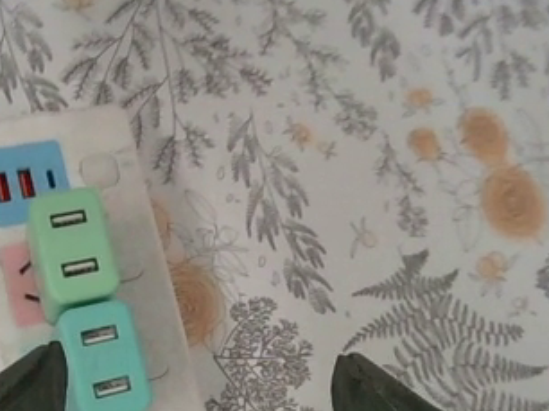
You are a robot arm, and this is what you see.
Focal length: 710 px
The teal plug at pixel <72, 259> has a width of 28 mm.
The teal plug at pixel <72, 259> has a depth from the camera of 243 mm.
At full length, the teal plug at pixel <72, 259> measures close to 40 mm.
